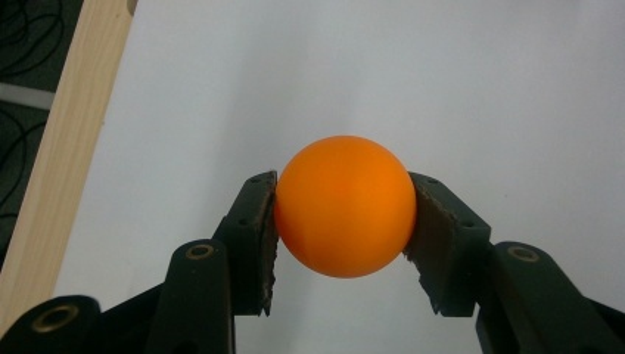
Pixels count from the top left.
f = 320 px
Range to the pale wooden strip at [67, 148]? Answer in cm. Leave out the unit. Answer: 36.3
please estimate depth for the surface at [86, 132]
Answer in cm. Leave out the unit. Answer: 35.7
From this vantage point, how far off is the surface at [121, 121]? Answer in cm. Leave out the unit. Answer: 33.1
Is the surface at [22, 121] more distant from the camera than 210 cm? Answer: no
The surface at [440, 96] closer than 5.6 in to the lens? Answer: no
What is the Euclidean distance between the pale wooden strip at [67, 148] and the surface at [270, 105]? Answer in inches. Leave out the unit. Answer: 10.0
